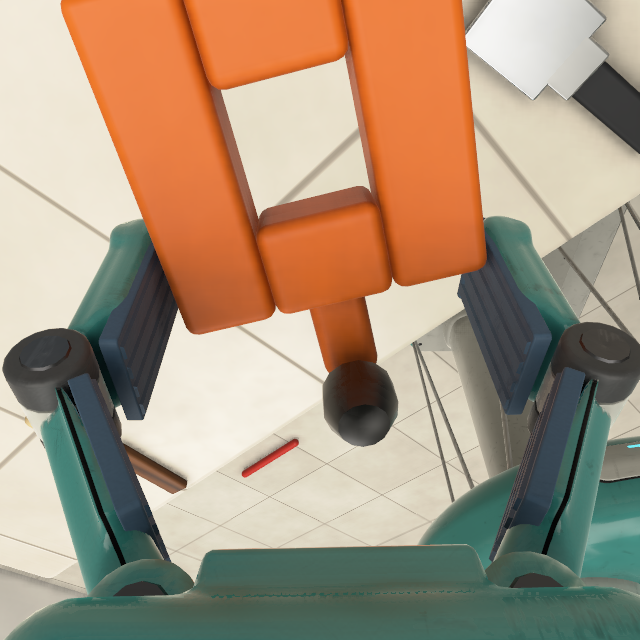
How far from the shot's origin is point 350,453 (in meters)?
1.858

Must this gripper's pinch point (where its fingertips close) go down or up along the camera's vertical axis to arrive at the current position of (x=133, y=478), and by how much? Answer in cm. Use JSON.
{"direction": "down", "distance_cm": 3.5}

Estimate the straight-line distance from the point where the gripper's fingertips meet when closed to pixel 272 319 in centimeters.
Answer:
24.0

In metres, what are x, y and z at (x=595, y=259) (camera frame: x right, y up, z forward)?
(0.585, 0.128, 1.143)

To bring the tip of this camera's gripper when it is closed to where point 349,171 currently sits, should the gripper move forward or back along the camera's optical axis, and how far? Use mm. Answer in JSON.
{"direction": "forward", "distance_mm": 166}

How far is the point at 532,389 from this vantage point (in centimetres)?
11.9

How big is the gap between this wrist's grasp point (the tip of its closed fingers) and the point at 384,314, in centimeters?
24.1

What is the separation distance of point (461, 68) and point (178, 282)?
0.238ft

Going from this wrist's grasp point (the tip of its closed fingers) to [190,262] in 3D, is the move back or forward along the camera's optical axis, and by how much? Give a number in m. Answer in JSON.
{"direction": "back", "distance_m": 0.018}

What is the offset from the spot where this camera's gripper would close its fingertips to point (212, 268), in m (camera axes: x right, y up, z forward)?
(-0.024, 0.000, -0.017)

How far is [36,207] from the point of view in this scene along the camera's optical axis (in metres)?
0.312

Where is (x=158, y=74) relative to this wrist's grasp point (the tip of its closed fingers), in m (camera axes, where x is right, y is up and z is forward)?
(-0.031, 0.035, -0.035)

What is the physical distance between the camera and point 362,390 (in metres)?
0.122

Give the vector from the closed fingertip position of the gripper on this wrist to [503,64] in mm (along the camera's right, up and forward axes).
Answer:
(86, 108, 117)

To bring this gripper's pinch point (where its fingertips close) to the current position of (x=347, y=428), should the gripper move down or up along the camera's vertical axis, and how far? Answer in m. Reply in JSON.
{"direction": "down", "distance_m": 0.036}

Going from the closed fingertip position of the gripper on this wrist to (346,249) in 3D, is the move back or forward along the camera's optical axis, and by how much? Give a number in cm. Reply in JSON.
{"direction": "back", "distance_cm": 1.8}

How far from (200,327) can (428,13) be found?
79 mm

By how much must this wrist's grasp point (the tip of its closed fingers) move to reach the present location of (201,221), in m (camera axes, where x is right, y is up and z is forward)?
(-0.026, 0.009, -0.022)

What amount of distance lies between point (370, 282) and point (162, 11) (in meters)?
0.066

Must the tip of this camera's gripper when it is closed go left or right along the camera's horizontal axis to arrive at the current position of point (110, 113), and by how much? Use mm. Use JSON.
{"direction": "left", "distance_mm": 41}
